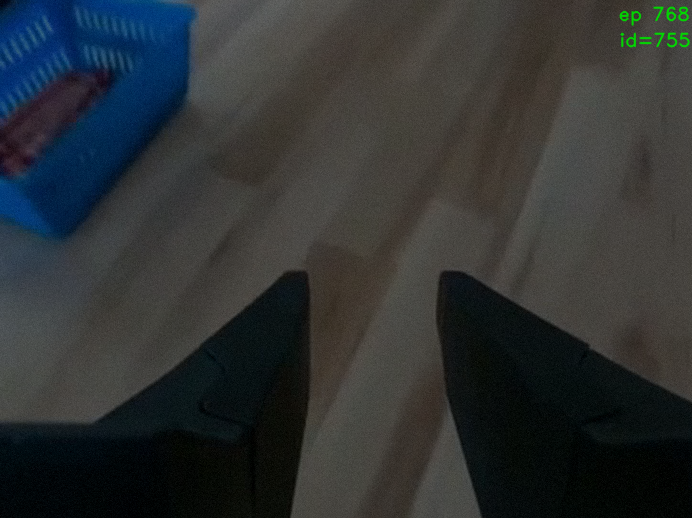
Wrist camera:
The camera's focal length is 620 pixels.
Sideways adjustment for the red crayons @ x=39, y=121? Estimate: 7.1 in to the left.
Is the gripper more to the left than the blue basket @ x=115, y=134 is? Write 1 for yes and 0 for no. 0
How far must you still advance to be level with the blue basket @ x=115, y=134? 8.6 in more.
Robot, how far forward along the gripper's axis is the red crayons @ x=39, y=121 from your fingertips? It's 10.3 in.
